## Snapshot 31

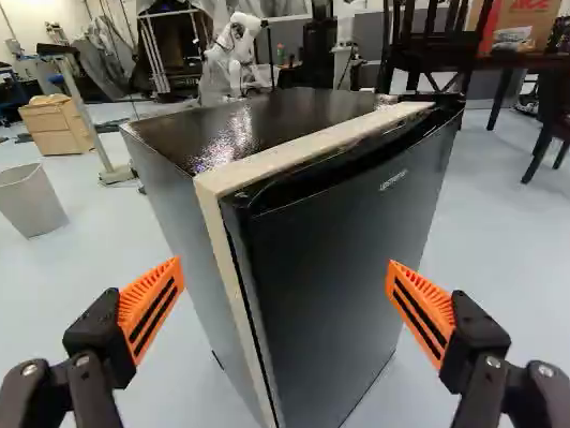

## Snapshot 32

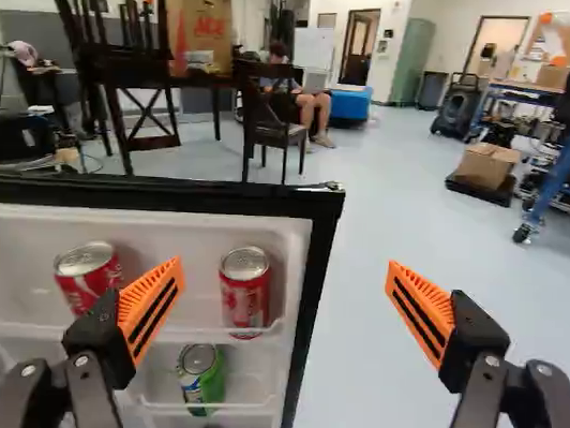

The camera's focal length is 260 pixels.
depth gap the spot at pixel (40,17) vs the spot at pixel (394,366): 56.7 inches
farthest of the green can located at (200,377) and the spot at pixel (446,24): the spot at pixel (446,24)
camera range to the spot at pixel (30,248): 11.9 inches
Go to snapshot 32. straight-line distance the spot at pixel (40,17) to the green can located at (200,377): 147.5 inches
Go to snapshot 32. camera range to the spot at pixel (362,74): 275.0 inches
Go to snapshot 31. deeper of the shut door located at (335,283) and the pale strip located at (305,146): the shut door
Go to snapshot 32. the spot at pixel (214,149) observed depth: 112.5 inches
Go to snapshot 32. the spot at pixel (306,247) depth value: 12.1 inches
